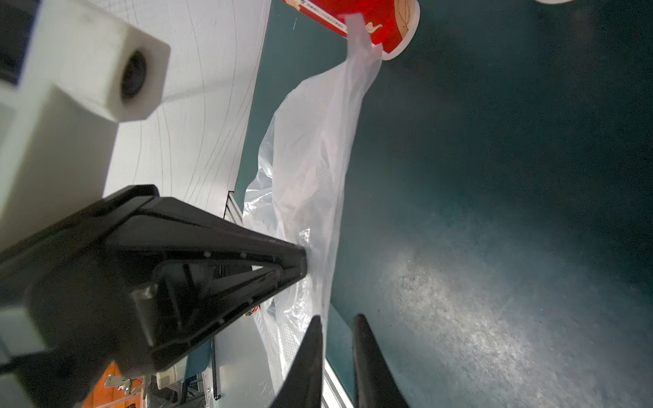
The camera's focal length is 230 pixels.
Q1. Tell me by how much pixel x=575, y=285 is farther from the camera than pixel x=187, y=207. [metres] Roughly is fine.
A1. The distance from the camera to pixel x=575, y=285 exceeds that to pixel x=187, y=207 by 0.02 m.

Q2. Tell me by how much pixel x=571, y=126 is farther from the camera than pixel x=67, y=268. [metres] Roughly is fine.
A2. The distance from the camera to pixel x=571, y=126 exceeds that to pixel x=67, y=268 by 0.07 m.

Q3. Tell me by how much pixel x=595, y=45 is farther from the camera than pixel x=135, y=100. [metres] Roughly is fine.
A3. The distance from the camera to pixel x=595, y=45 exceeds that to pixel x=135, y=100 by 0.06 m.

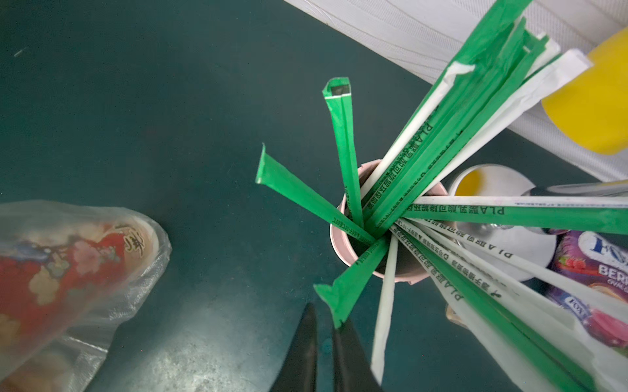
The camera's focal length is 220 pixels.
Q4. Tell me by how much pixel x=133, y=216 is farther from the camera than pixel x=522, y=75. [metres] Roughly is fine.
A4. The distance from the camera to pixel x=133, y=216 exceeds that to pixel x=522, y=75 by 0.13 m.

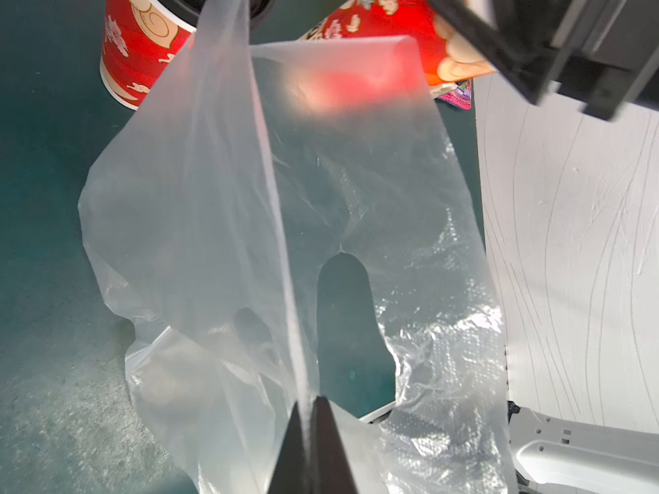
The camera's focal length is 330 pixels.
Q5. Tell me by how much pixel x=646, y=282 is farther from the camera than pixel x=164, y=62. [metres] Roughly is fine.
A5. The distance from the camera to pixel x=646, y=282 exceeds that to pixel x=164, y=62 by 0.37 m.

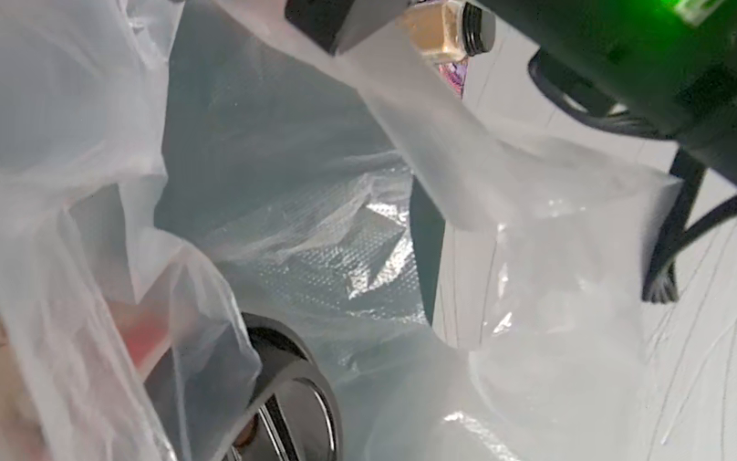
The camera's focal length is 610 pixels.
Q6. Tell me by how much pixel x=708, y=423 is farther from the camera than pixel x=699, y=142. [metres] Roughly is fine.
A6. The distance from the camera to pixel x=708, y=423 exceeds that to pixel x=699, y=142 by 0.61 m.

